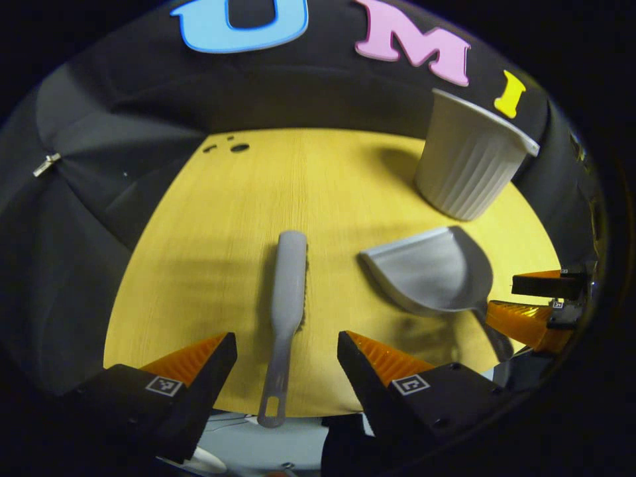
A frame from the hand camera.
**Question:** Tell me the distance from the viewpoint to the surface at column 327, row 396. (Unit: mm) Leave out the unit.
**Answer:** 184

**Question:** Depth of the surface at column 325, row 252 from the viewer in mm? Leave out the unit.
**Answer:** 319

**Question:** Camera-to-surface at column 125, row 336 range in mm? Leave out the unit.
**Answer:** 185

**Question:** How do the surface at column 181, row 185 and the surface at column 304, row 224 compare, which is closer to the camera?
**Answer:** surface at column 304, row 224

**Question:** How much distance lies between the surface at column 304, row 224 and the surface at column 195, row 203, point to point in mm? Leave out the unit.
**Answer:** 232

